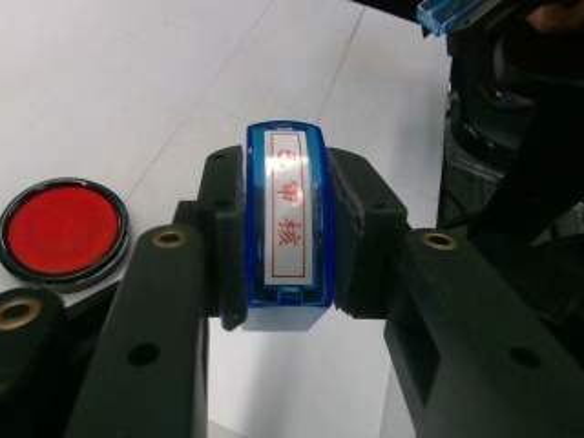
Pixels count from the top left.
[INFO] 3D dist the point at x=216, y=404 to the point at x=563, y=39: 32.4 centimetres
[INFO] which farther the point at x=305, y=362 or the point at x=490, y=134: The point at x=490, y=134
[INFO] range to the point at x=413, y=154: 33.3 centimetres
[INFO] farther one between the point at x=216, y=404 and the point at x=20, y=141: The point at x=20, y=141
